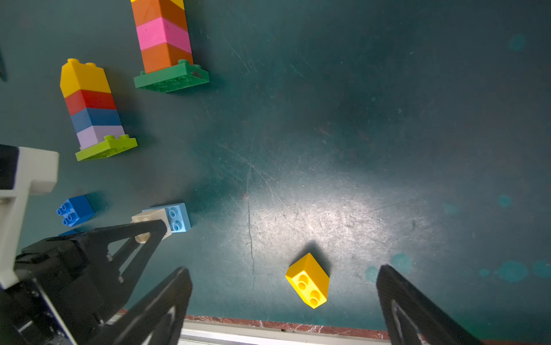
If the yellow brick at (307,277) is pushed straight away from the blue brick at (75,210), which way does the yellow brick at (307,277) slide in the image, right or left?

right

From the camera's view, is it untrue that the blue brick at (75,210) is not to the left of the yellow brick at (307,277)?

yes

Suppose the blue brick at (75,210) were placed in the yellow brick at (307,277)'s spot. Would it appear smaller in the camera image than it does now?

no

